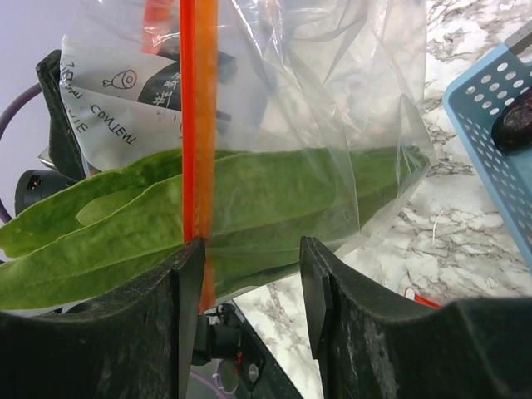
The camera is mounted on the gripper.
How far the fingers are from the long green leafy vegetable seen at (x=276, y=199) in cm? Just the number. 2.6
